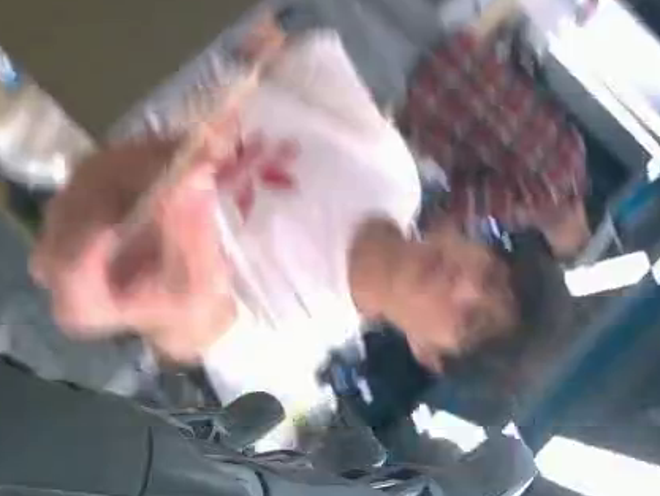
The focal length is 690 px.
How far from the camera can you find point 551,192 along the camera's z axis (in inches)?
85.55

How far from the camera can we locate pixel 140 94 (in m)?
0.34

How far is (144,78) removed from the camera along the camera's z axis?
345 millimetres

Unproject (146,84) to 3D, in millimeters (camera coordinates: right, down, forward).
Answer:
(-89, -79, 343)

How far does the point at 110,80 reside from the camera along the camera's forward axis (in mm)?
349

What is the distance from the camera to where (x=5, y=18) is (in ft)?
1.24

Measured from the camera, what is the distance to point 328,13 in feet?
7.16

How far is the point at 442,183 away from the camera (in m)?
2.18

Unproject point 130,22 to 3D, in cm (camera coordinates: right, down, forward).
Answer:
(-10.2, -11.5, 36.3)

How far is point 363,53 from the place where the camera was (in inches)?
84.22

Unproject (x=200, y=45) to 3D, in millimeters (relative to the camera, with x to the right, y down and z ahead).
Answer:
(-64, -100, 348)

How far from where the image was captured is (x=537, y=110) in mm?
2211
